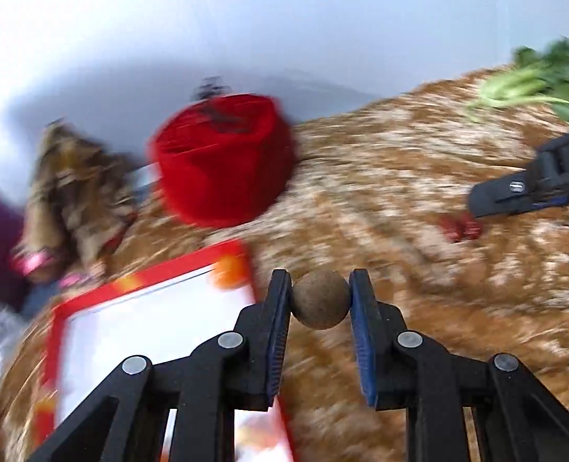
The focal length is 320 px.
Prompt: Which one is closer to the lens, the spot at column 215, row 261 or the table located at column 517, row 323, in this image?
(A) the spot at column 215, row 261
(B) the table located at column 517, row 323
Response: B

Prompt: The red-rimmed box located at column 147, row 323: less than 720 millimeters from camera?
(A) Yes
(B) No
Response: A

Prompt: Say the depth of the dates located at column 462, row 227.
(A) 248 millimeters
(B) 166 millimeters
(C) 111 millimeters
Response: A

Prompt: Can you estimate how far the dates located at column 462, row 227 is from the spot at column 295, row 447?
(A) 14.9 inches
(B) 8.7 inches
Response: B

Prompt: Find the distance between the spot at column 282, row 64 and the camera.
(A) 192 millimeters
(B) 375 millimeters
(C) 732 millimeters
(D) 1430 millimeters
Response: B

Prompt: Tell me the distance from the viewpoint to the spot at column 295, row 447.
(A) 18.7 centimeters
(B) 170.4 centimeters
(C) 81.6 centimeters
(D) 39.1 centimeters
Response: A

